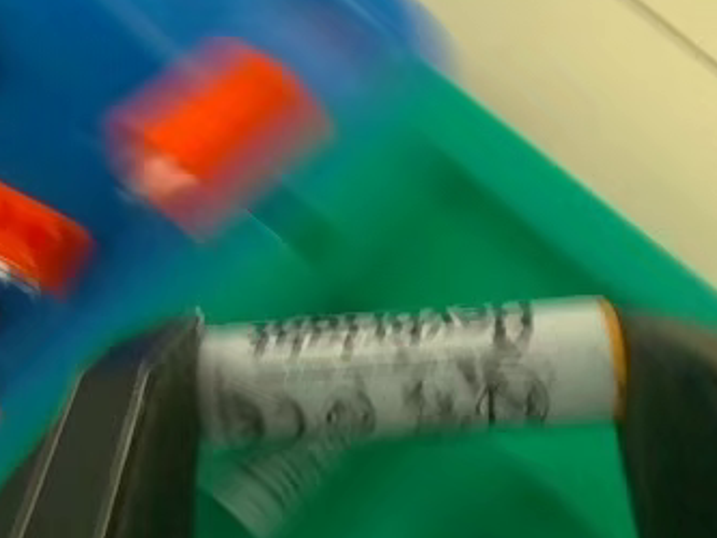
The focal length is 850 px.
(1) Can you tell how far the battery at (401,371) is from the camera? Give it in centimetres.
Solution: Around 9.6 centimetres.
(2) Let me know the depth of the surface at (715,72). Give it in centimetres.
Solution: Around 23.2 centimetres.
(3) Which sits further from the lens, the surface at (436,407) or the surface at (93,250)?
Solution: The surface at (93,250).
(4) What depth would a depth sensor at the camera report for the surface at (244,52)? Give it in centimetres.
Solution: Around 19.0 centimetres.
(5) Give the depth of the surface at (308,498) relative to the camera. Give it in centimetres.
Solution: Around 14.5 centimetres.
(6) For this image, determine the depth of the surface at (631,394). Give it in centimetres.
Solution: Around 9.4 centimetres.
